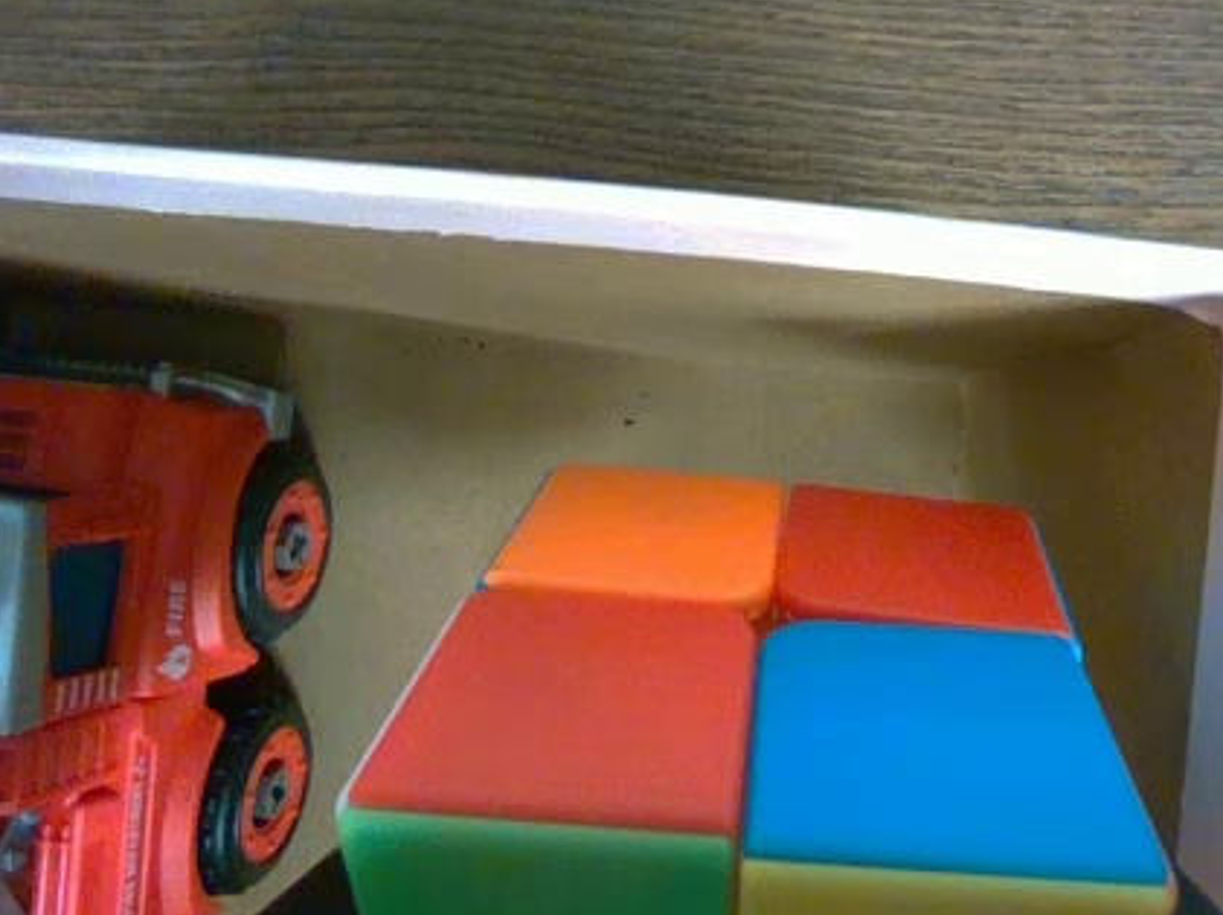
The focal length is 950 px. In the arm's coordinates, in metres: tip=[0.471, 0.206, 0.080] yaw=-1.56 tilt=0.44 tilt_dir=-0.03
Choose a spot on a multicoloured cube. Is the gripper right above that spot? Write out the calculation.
Multicoloured cube: pixel (594, 846)
Where the gripper would land: (710, 807)
Gap right in the image ≈ -0.007 m
Gap up in the image ≈ 0.010 m (measured in the arm's xy plane; from this camera angle, the point appears below the landing spot)
Image right, in the arm's axes = (cos(yaw), sin(yaw)) = (cos(-1.56), sin(-1.56)) = (0.011, -1.000)
Image up, in the arm's axes = (-sin(yaw), cos(yaw)) = (1.000, 0.011)
Move = gap right * image right + gap up * image up = -0.007 * (0.011, -1.000) + 0.010 * (1.000, 0.011) = (0.010, 0.007) m
New position = tip + move = (0.471, 0.206) + (0.010, 0.007) = (0.481, 0.213) m
Length of the move = sqrt(0.010^2 + 0.007^2) = 0.012 m
Lined up (within 0.02 m)? 0.012 < 0.02, so yes
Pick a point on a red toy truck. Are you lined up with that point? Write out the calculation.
Red toy truck: pixel (59, 541)
Where the gripper would land: (710, 807)
Gap right in the image ≈ -0.082 m
Gap up in the image ≈ 0.025 m
Image right, in the arm's axes = (cos(yaw), sin(yaw)) = (cos(-1.56), sin(-1.56)) = (0.011, -1.000)
Image up, in the arm's axes = (-sin(yaw), cos(yaw)) = (1.000, 0.011)
Move = gap right * image right + gap up * image up = -0.082 * (0.011, -1.000) + 0.025 * (1.000, 0.011) = (0.024, 0.082) m
New position = tip + move = (0.471, 0.206) + (0.024, 0.082) = (0.495, 0.288) m
Length of the move = sqrt(0.024^2 + 0.082^2) = 0.085 m
Lined up (within 0.02 m)? 0.085 >= 0.02, so no
